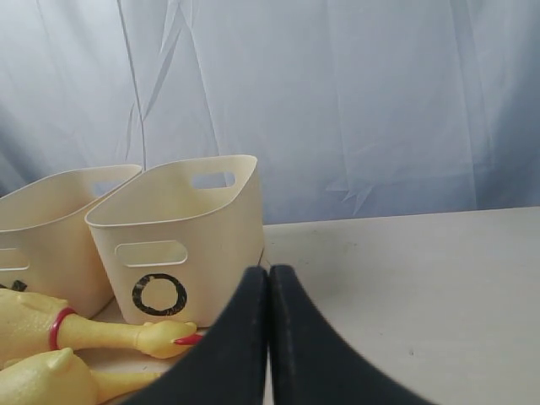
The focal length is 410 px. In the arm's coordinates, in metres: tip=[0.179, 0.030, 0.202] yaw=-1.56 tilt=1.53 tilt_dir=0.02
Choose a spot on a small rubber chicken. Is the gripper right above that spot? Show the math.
Small rubber chicken: at (55, 377)
Where the gripper would land: below the image
Gap right in the image ≈ -0.200 m
Gap up in the image ≈ 0.163 m
Image right, in the arm's axes = (cos(yaw), sin(yaw)) = (cos(-1.56), sin(-1.56)) = (0.011, -1.000)
Image up, in the arm's axes = (-sin(yaw), cos(yaw)) = (1.000, 0.011)
Move = gap right × image right + gap up × image up = -0.200 × (0.011, -1.000) + 0.163 × (1.000, 0.011) = (0.161, 0.202) m
New position = tip + move = (0.179, 0.030) + (0.161, 0.202) = (0.340, 0.232) m
Distance to move = √(0.161² + 0.202²) = 0.258 m
Lined up (within 0.02 m)? 0.258 ≥ 0.02, so no
